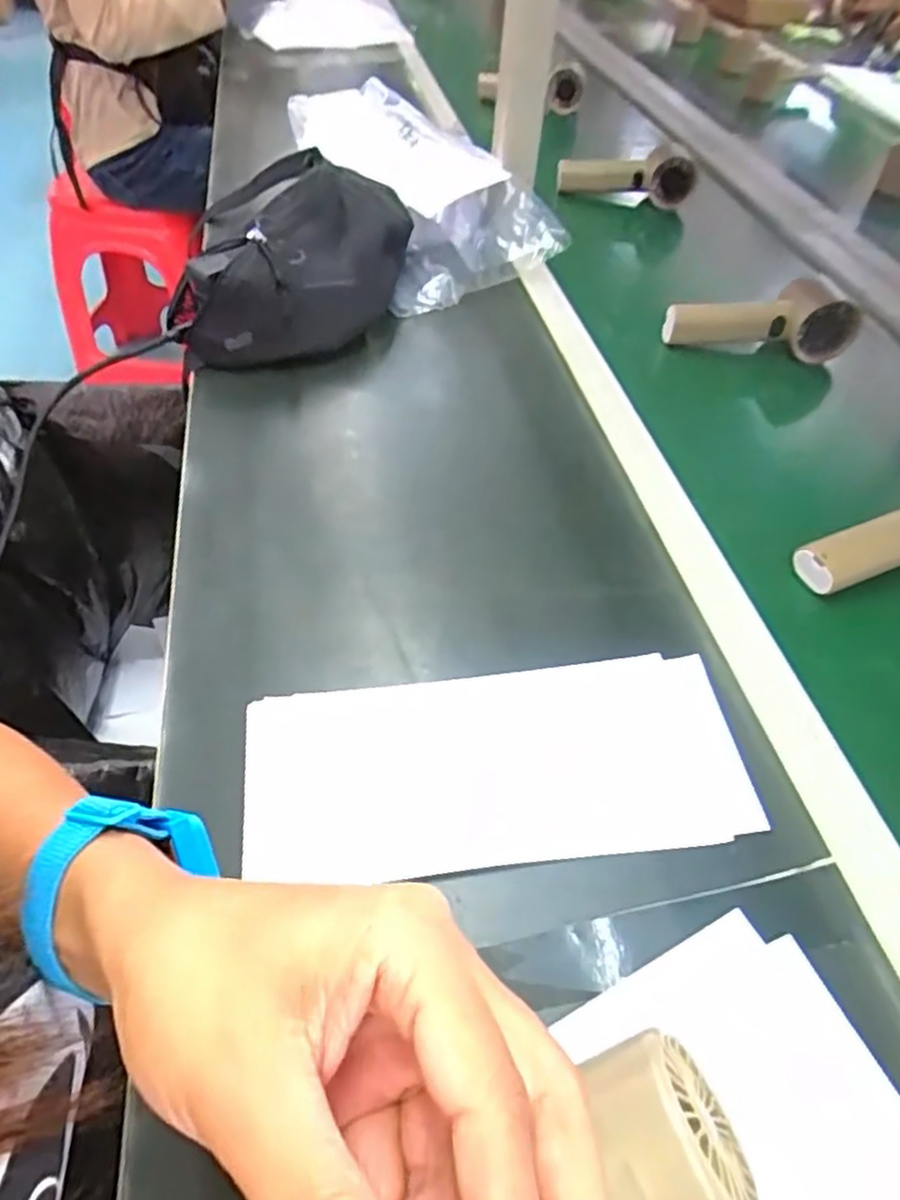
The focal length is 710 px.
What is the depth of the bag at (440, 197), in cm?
74.5
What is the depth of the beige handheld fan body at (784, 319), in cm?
63.9
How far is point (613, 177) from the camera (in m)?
0.844
